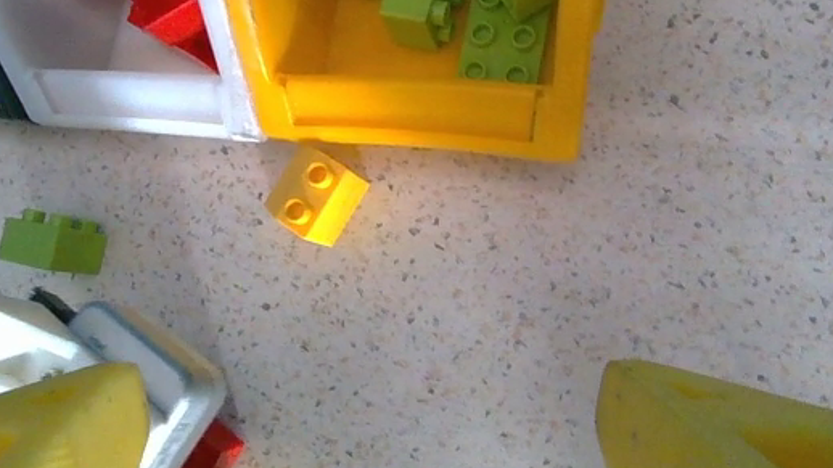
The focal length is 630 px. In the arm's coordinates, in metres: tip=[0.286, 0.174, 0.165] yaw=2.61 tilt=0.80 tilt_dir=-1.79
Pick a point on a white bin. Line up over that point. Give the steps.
White bin: at (118, 98)
Where the gripper would land: (494, 366)
Offset right in the picture ≈ -0.146 m
Offset up in the picture ≈ 0.109 m
Picture right, in the arm's axes = (cos(yaw), sin(yaw)) = (cos(2.61), sin(2.61)) = (-0.862, 0.507)
Picture up, in the arm's axes = (-sin(yaw), cos(yaw)) = (-0.507, -0.862)
Move = offset right × picture right + offset up × picture up = -0.146 × (-0.862, 0.507) + 0.109 × (-0.507, -0.862) = (0.071, -0.168) m
Goal = tip + move = (0.286, 0.174) + (0.071, -0.168) = (0.357, 0.006) m
Length of the move = √(0.071² + (-0.168)²) = 0.182 m
Already lined up (within 0.02 m)? 0.182 ≥ 0.02, so no
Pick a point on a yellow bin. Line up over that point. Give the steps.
Yellow bin: at (407, 114)
Where the gripper would land: (494, 366)
Offset right in the picture ≈ -0.021 m
Offset up in the picture ≈ 0.086 m
Picture right, in the arm's axes = (cos(yaw), sin(yaw)) = (cos(2.61), sin(2.61)) = (-0.862, 0.507)
Picture up, in the arm's axes = (-sin(yaw), cos(yaw)) = (-0.507, -0.862)
Move = offset right × picture right + offset up × picture up = -0.021 × (-0.862, 0.507) + 0.086 × (-0.507, -0.862) = (-0.025, -0.085) m
Goal = tip + move = (0.286, 0.174) + (-0.025, -0.085) = (0.261, 0.089) m
Length of the move = √((-0.025)² + (-0.085)²) = 0.089 m
Already lined up (within 0.02 m)? 0.089 ≥ 0.02, so no
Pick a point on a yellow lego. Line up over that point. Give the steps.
Yellow lego: at (317, 195)
Where the gripper would land: (494, 366)
Offset right in the picture ≈ -0.059 m
Offset up in the picture ≈ 0.063 m
Picture right, in the arm's axes = (cos(yaw), sin(yaw)) = (cos(2.61), sin(2.61)) = (-0.862, 0.507)
Picture up, in the arm's axes = (-sin(yaw), cos(yaw)) = (-0.507, -0.862)
Move = offset right × picture right + offset up × picture up = -0.059 × (-0.862, 0.507) + 0.063 × (-0.507, -0.862) = (0.019, -0.084) m
Goal = tip + move = (0.286, 0.174) + (0.019, -0.084) = (0.305, 0.090) m
Length of the move = √(0.019² + (-0.084)²) = 0.086 m
Already lined up (within 0.02 m)? 0.086 ≥ 0.02, so no
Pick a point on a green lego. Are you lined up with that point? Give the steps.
Green lego: at (53, 240)
Where the gripper would land: (494, 366)
Offset right in the picture ≈ -0.180 m
Offset up in the picture ≈ 0.052 m
Picture right, in the arm's axes = (cos(yaw), sin(yaw)) = (cos(2.61), sin(2.61)) = (-0.862, 0.507)
Picture up, in the arm's axes = (-sin(yaw), cos(yaw)) = (-0.507, -0.862)
Move = offset right × picture right + offset up × picture up = -0.180 × (-0.862, 0.507) + 0.052 × (-0.507, -0.862) = (0.129, -0.136) m
Goal = tip + move = (0.286, 0.174) + (0.129, -0.136) = (0.415, 0.038) m
Length of the move = √(0.129² + (-0.136)²) = 0.187 m
Lined up (within 0.02 m)? 0.187 ≥ 0.02, so no
